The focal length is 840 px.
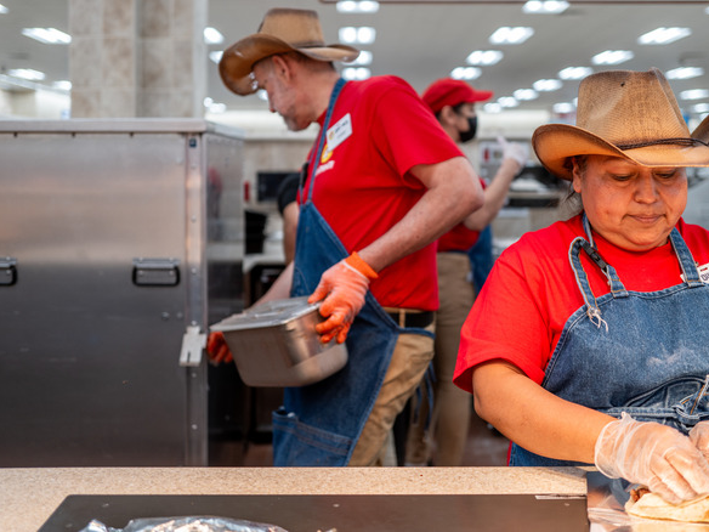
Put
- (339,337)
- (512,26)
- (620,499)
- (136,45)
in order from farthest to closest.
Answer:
(512,26), (136,45), (339,337), (620,499)

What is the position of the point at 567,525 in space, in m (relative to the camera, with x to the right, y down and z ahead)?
(0.29, 0.36, 1.14)

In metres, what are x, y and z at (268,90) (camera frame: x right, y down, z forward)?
(-0.25, -0.51, 2.44)

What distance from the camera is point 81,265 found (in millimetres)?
2622

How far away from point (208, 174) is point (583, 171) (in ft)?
4.57

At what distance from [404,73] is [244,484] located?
16511 mm

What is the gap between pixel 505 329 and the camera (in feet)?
4.77

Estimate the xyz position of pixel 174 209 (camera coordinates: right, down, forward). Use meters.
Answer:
(-0.56, -0.18, 2.62)

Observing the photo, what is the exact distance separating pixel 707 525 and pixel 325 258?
1.29 metres

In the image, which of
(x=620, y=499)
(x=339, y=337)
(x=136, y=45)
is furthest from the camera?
(x=136, y=45)

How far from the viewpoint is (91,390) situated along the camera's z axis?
2660mm

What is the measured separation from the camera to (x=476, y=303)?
1567 millimetres

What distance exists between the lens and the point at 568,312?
1.46 meters

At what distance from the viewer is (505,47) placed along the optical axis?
14078 millimetres

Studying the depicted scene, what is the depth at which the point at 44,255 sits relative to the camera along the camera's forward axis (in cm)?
261

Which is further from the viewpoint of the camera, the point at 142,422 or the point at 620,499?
the point at 142,422

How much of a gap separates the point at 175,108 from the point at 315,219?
1.67 metres

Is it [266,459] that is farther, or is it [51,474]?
[266,459]

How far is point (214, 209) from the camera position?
276 centimetres

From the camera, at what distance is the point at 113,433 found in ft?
8.76

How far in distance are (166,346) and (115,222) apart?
42 centimetres

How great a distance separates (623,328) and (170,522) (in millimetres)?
802

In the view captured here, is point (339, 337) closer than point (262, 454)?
Yes
